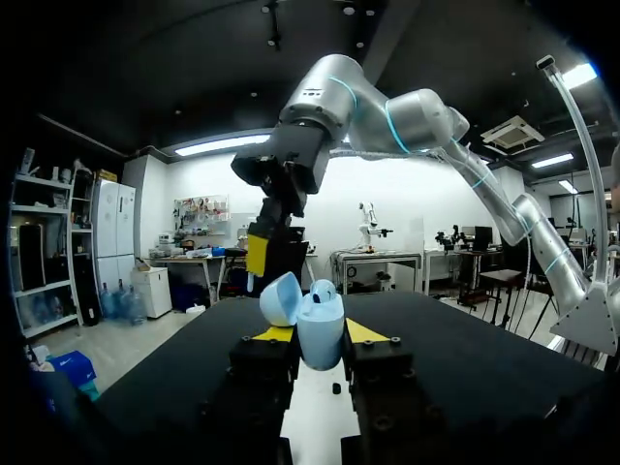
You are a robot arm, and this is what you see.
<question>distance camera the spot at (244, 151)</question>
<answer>21.2 cm</answer>
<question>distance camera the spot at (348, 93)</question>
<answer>22.8 cm</answer>
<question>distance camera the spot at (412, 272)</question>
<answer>295.1 cm</answer>
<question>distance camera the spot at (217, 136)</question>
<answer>260.0 cm</answer>
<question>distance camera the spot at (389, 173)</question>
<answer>322.7 cm</answer>
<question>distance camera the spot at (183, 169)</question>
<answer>295.1 cm</answer>
